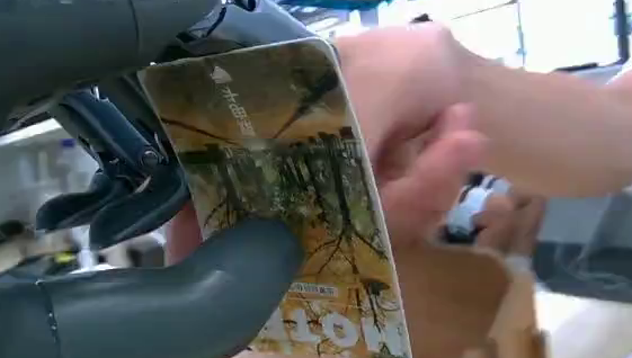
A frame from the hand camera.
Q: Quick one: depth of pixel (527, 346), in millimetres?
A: 142
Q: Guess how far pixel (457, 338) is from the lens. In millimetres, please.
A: 158
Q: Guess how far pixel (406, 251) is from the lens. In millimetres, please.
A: 160
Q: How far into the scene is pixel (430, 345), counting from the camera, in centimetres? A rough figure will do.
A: 16
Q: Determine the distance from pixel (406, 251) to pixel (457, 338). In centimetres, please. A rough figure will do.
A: 3
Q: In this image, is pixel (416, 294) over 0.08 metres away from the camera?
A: Yes
